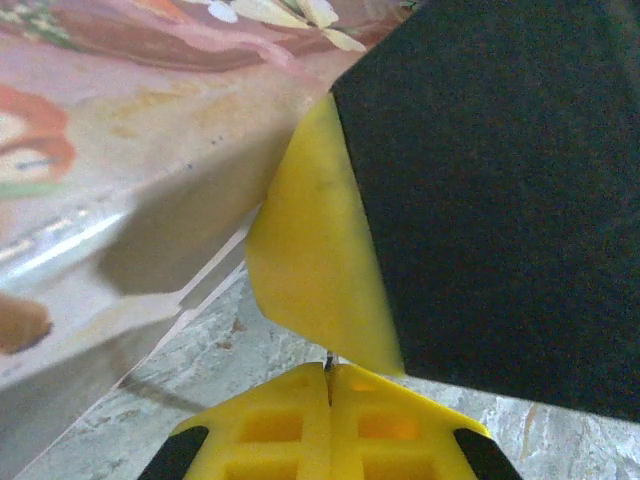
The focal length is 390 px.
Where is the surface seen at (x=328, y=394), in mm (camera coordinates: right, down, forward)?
(1, 29, 75)

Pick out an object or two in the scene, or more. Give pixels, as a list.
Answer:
- key [330,364]
- pink box [100,150]

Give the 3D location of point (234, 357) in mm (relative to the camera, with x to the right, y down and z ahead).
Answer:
(-28, 36, 121)

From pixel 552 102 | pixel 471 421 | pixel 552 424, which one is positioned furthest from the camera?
pixel 552 424

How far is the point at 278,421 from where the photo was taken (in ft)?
0.236

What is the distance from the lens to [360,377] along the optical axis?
81 millimetres

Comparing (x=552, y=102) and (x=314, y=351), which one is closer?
(x=552, y=102)

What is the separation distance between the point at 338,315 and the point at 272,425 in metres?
0.033

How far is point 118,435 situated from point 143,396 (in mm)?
10

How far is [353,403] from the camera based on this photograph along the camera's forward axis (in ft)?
0.234

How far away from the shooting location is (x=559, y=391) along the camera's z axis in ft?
0.125

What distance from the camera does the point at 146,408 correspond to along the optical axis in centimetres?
10.3

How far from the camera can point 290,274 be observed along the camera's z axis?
0.064 meters

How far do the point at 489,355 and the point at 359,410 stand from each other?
0.036 metres

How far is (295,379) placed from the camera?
8.1 centimetres

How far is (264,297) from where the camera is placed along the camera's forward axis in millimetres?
75

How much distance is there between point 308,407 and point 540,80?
6.1 cm

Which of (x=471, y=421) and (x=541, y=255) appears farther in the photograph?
(x=471, y=421)
